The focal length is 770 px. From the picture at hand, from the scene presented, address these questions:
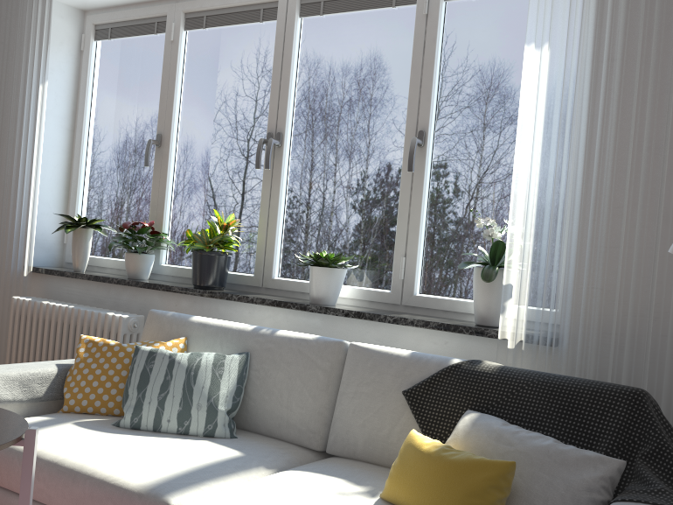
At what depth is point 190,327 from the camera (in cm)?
322

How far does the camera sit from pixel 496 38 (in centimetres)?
318

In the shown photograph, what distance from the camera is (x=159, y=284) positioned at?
376 centimetres

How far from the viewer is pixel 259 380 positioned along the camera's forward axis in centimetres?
293

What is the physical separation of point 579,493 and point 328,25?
96.0 inches

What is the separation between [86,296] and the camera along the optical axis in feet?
13.4

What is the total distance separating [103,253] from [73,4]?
1438 mm

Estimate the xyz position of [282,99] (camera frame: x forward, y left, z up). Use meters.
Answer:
(3.72, 0.26, 0.73)

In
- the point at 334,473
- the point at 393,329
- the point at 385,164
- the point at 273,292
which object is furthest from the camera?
the point at 273,292

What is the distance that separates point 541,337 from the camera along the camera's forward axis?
267 centimetres

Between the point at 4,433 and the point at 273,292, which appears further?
the point at 273,292

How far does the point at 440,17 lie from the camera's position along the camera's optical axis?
3292mm

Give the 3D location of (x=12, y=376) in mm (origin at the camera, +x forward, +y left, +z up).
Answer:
(2876, 1205, -462)

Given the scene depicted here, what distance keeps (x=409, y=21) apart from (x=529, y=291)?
139cm

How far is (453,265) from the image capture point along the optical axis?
127 inches

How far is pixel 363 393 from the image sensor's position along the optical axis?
270cm

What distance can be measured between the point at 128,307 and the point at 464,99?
1956 millimetres

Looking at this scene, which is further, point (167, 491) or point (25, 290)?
point (25, 290)

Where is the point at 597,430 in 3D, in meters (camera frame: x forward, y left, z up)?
(2.27, -0.76, -0.52)

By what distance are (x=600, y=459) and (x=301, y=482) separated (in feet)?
2.84

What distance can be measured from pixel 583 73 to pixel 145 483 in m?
1.93

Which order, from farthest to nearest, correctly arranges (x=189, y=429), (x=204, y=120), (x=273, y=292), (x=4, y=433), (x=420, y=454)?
(x=204, y=120)
(x=273, y=292)
(x=189, y=429)
(x=420, y=454)
(x=4, y=433)

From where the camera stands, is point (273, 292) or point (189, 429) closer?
point (189, 429)
